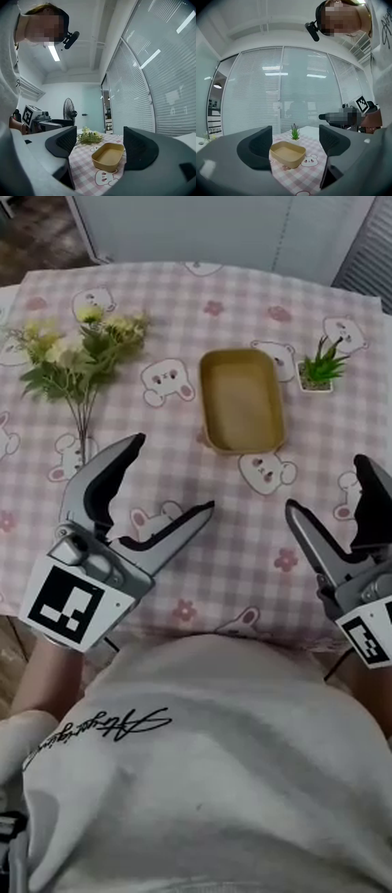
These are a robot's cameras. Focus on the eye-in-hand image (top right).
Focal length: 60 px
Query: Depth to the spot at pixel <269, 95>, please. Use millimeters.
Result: about 800 millimeters
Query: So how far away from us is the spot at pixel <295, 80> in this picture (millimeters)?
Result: about 882 millimeters
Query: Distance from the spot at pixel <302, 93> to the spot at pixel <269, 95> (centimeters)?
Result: about 48.1 centimeters
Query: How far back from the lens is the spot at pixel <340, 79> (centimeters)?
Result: about 101.8 centimeters
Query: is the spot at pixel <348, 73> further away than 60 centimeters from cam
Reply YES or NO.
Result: YES
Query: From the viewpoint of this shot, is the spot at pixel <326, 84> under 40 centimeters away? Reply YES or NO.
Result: NO
